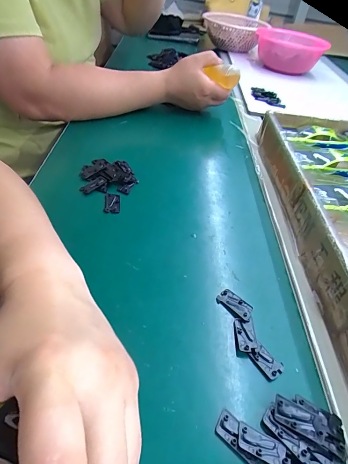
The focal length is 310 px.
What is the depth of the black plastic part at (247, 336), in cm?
25.9
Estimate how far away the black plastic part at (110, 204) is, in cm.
36.8
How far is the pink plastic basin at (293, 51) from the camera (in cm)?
79.4
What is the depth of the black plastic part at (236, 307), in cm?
28.0
